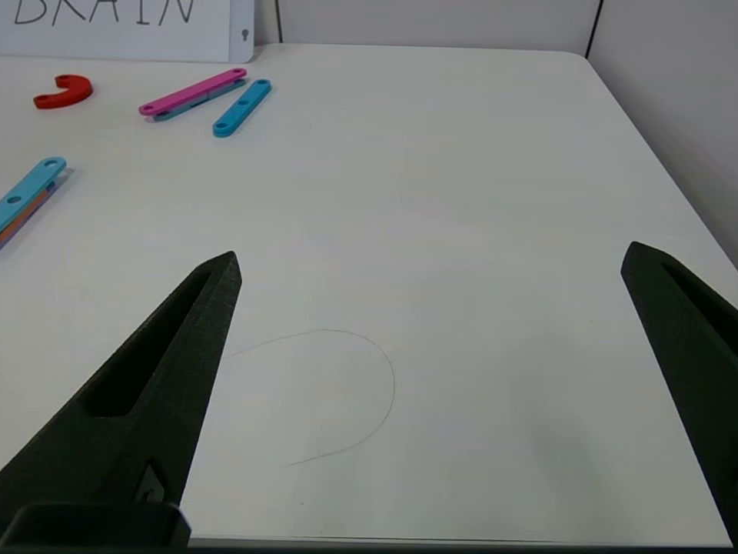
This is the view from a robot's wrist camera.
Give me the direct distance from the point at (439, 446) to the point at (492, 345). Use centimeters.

~7.1 cm

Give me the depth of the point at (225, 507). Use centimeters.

~21.6 cm

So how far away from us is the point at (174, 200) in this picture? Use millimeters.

~388 mm

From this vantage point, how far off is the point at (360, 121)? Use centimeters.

~48.5 cm

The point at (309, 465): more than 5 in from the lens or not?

yep

